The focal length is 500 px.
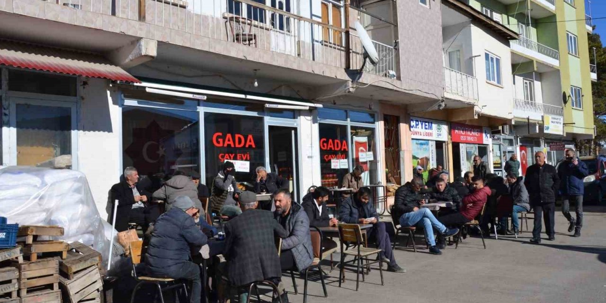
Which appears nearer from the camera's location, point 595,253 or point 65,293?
point 65,293

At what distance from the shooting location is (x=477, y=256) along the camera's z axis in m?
8.66

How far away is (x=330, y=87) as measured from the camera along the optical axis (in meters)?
12.3

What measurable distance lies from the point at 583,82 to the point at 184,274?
30574mm

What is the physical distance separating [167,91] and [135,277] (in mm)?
4431

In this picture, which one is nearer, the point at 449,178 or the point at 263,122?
the point at 263,122

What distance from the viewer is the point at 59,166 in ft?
21.8

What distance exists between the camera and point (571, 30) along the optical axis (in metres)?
29.0

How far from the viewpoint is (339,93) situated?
12.3 meters

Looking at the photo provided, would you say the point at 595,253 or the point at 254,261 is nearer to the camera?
the point at 254,261

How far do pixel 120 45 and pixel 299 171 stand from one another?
18.2 ft

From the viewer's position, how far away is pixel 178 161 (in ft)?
31.6

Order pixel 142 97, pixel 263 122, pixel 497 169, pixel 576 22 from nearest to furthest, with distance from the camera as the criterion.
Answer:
pixel 142 97 → pixel 263 122 → pixel 497 169 → pixel 576 22

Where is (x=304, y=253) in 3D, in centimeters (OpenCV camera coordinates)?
(1, 119, 582)

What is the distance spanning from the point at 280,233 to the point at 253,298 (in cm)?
137

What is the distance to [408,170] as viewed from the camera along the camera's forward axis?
52.3 feet

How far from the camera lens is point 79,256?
5.62 m

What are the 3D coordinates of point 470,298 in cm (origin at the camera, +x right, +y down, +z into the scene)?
(204, 178, 602)

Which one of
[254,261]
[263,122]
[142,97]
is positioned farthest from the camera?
[263,122]

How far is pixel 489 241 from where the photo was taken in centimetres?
1027

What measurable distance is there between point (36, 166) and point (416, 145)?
1258 centimetres

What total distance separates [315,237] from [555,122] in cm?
2307

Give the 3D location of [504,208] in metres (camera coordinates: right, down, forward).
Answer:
(4.26, 1.20, 10.50)
